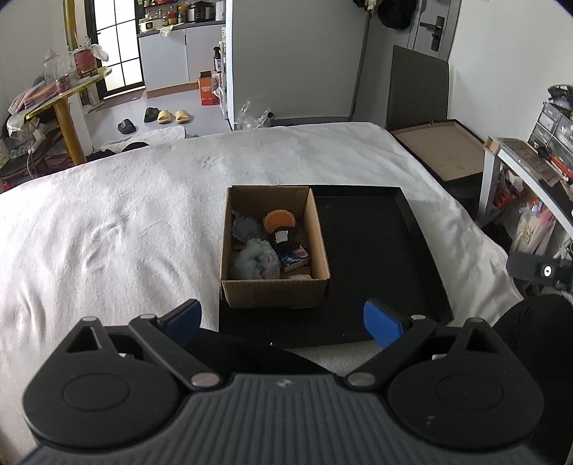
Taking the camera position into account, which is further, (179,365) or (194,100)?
(194,100)

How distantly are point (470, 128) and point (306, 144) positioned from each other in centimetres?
76.2

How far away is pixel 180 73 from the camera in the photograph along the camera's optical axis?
2083 millimetres

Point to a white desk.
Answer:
[536, 186]

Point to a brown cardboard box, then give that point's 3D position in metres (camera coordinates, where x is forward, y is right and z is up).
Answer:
(273, 293), at (0.347, -0.013, -0.073)

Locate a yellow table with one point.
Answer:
(64, 107)

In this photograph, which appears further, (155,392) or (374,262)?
(374,262)

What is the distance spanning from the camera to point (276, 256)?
1.266 ft

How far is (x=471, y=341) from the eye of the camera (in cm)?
7.2

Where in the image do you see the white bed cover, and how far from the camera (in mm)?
[107,229], 500 mm

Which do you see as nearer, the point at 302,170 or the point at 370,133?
the point at 302,170

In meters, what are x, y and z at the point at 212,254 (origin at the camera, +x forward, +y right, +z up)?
(0.461, -0.125, -0.030)

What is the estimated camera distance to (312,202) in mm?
431

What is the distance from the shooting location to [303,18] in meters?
1.166

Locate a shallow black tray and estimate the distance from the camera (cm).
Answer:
(376, 258), 47.3 cm

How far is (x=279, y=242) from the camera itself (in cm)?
42.3

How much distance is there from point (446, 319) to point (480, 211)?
1.863 ft

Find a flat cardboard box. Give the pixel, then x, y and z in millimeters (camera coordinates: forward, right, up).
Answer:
(444, 150), at (781, 567, 308)

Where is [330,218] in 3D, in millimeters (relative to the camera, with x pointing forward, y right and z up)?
(532, 93, 39)

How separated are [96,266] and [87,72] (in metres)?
0.874

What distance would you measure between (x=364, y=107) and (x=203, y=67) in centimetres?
158.5

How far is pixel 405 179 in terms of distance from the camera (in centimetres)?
65.6

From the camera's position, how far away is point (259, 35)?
3.917 ft
